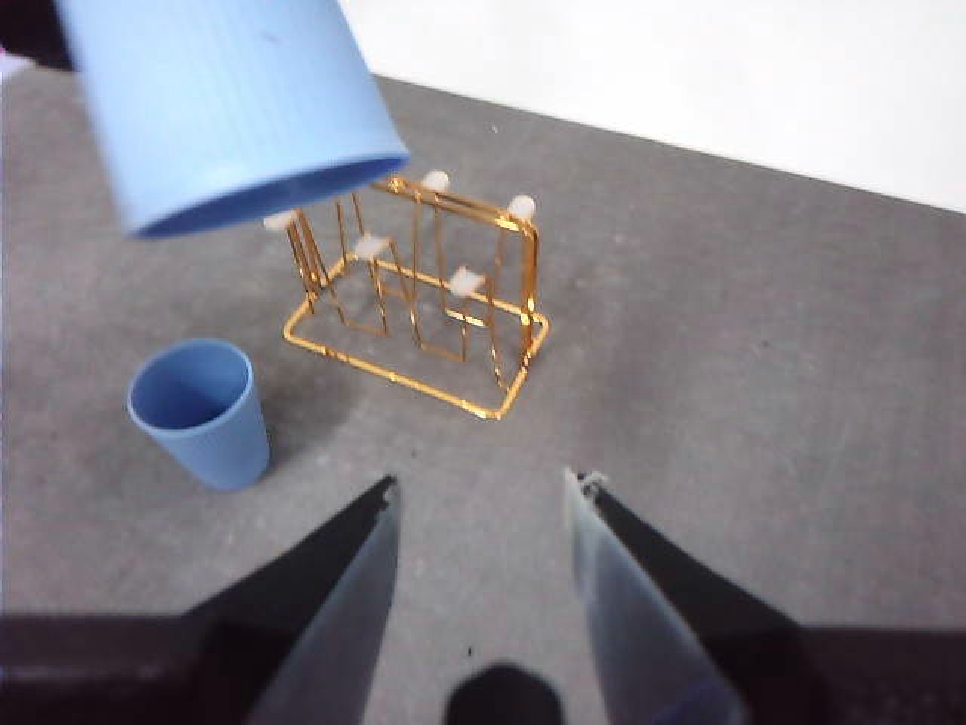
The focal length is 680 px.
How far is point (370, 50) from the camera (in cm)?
90.0
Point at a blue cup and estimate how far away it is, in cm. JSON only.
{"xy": [192, 396], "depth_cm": 52.3}
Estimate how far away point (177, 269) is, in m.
0.686
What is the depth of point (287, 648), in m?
0.072
